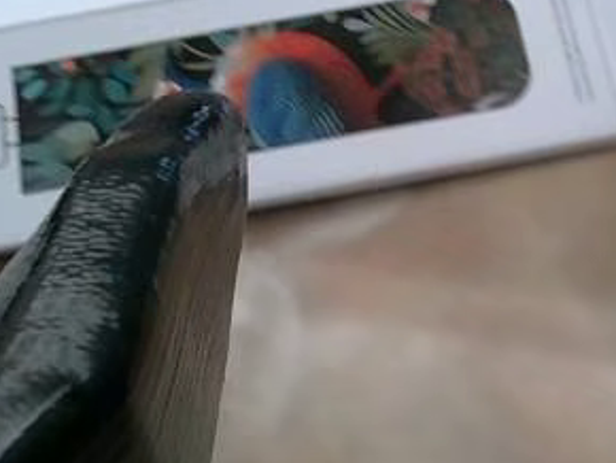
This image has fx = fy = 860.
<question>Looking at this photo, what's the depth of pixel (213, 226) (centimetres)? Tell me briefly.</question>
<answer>The range from the camera to pixel (213, 226) is 8.5 centimetres.</answer>
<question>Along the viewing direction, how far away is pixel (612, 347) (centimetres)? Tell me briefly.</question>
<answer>From the viewpoint of this photo, pixel (612, 347) is 15.0 centimetres away.</answer>
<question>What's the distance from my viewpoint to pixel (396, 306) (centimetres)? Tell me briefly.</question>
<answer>The depth of pixel (396, 306) is 17.0 centimetres.</answer>
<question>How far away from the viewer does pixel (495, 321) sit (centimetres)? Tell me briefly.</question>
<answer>The distance from the camera to pixel (495, 321) is 16.1 centimetres.</answer>
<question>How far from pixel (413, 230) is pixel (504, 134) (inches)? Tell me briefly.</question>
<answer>The real-world distance between pixel (504, 134) and pixel (413, 230) is approximately 1.2 inches.</answer>
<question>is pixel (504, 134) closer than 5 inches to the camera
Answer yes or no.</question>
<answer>No</answer>
